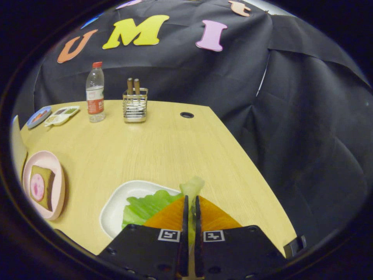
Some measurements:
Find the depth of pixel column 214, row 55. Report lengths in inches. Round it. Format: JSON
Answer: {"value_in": 22}
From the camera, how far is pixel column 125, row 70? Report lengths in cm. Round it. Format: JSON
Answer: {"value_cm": 55}
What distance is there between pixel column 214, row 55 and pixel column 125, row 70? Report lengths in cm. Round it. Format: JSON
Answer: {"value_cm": 53}
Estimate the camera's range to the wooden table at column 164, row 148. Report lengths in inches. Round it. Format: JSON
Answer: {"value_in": 12}
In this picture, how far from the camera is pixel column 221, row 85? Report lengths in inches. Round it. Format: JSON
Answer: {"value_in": 27}
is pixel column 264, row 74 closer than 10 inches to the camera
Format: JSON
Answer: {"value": false}
